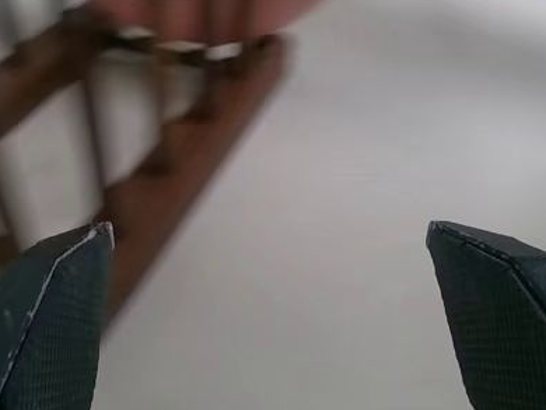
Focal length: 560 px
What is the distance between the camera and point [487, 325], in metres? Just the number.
0.085
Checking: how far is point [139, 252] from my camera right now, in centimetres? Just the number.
17.8
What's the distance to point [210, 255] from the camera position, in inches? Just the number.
7.8
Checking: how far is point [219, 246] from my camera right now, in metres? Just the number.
0.202
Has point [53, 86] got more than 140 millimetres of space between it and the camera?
yes
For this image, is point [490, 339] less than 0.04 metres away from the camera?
no
